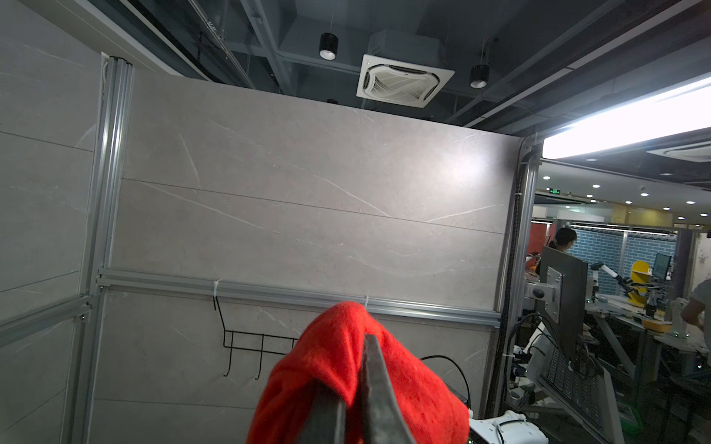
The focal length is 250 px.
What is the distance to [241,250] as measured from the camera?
2.046 ft

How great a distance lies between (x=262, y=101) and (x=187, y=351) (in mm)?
609

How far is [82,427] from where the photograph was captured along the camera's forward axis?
58.6cm

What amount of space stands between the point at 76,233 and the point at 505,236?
1.027 meters

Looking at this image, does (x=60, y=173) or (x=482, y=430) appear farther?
(x=60, y=173)

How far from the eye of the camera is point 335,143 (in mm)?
636

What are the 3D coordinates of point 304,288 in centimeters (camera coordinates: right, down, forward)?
(-12.9, 18.5, 63.8)

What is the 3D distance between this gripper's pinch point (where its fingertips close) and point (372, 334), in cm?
1.2

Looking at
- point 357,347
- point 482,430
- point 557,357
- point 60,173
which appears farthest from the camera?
point 557,357

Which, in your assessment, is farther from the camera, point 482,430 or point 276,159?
point 276,159

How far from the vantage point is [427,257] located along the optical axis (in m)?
0.661

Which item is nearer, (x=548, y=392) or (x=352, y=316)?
(x=352, y=316)

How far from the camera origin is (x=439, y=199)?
0.660 metres

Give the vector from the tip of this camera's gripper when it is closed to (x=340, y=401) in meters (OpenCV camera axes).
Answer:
(-0.003, -0.005, -0.030)

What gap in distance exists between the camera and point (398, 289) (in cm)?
65.7

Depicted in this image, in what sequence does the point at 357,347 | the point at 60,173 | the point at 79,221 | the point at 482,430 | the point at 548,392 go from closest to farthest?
1. the point at 357,347
2. the point at 482,430
3. the point at 60,173
4. the point at 79,221
5. the point at 548,392

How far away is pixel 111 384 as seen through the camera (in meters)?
0.602

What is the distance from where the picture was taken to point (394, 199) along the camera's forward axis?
651mm

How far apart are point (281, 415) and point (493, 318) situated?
2.390ft

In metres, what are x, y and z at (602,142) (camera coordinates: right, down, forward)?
(0.465, -0.120, 0.466)

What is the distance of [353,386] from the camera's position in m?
0.067

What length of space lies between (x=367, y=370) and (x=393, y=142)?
618 mm

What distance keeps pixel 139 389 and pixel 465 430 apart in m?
0.838

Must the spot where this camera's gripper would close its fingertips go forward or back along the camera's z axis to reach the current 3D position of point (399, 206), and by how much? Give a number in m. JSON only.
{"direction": "forward", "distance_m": 0.559}

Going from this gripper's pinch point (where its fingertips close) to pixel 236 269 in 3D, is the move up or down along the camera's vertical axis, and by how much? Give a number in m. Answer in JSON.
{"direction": "down", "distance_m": 0.086}

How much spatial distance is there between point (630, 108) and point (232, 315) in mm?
889

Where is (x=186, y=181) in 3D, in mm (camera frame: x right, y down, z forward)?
(-414, -67, 610)
